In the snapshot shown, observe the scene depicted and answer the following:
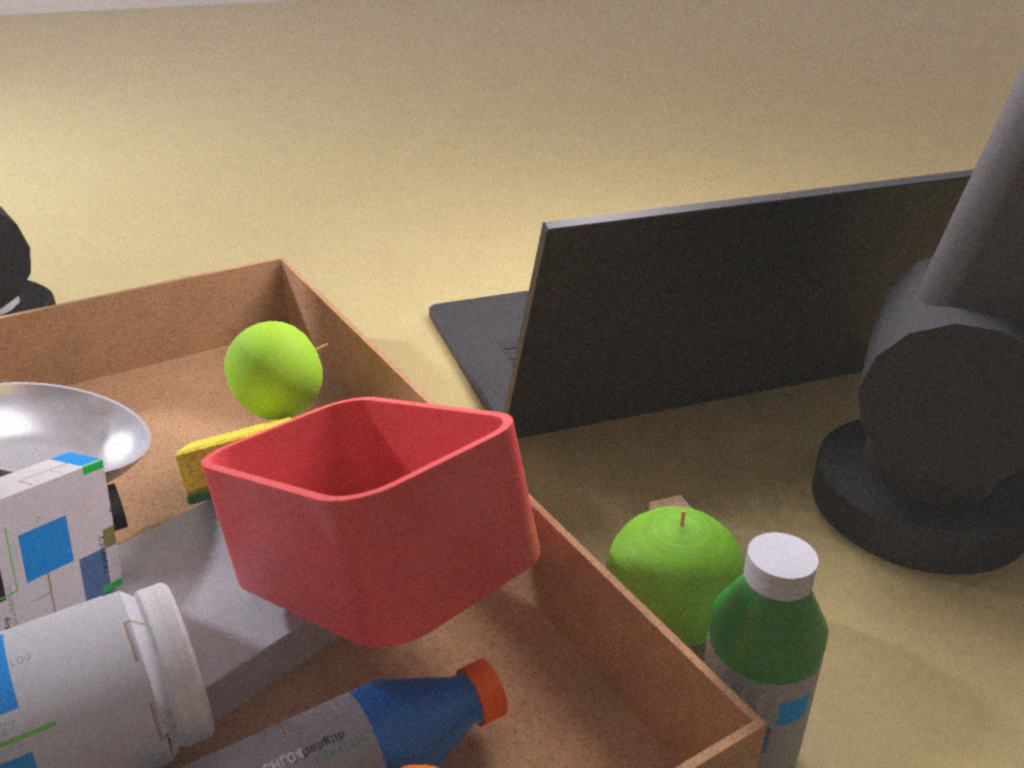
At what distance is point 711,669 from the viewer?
0.43 m

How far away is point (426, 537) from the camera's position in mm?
402

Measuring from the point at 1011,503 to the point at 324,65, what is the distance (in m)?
1.66

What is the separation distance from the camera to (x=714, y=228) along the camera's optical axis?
57.9 centimetres

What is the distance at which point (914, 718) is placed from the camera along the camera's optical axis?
48.2 cm

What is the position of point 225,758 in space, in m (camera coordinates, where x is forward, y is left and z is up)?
(0.396, 0.124, -0.163)

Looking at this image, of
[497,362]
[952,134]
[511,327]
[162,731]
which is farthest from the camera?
[952,134]

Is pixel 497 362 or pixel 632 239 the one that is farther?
pixel 497 362

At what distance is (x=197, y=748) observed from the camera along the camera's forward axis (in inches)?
18.18

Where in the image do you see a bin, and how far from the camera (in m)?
[383, 535], 0.389 m

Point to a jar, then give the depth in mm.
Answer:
(101, 685), 374 mm

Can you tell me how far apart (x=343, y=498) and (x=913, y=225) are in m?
0.47

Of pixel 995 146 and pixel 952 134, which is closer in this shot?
pixel 995 146

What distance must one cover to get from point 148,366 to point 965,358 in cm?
64.1

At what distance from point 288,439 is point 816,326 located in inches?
16.54

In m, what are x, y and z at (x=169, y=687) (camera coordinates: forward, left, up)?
(0.388, 0.146, -0.129)

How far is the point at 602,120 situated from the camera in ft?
4.99

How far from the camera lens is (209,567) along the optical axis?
21.17 inches

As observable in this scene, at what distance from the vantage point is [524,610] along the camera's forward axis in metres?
0.55
